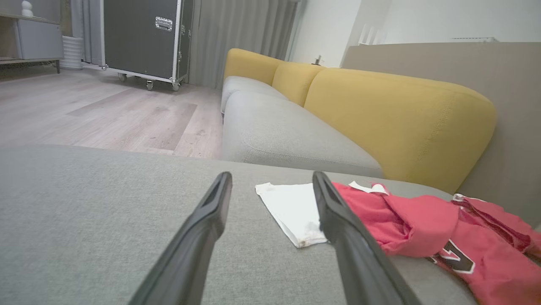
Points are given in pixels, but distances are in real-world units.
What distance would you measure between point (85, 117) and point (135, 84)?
1336 millimetres

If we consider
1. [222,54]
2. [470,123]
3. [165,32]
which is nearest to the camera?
[470,123]

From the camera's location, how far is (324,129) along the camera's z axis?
970 mm

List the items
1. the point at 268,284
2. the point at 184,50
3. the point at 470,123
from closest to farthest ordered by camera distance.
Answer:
the point at 268,284 → the point at 470,123 → the point at 184,50

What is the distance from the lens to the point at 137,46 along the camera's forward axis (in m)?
2.06

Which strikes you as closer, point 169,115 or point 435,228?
point 435,228

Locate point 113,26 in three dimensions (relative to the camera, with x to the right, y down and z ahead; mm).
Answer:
(-1553, -1338, 1936)

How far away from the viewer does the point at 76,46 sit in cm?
222.1

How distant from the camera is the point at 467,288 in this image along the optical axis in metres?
0.24

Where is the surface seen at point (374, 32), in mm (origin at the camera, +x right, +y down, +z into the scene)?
(890, -1116, 1735)

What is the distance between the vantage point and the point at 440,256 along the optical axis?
0.850 ft

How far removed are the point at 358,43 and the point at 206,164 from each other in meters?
1.93

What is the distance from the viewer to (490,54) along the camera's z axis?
0.76m

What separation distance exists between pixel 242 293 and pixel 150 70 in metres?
2.62

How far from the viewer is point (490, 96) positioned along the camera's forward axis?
2.444 ft

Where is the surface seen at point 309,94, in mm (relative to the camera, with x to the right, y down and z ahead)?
(302, -533, 1620)

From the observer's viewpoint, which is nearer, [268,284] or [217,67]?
[268,284]

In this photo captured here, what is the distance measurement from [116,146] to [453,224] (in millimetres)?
1332

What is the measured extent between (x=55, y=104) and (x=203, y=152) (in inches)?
43.86

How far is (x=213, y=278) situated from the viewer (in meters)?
0.18

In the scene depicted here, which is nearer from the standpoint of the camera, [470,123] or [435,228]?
[435,228]

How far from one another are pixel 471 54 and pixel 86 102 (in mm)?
2334

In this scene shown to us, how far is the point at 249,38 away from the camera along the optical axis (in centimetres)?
324.1
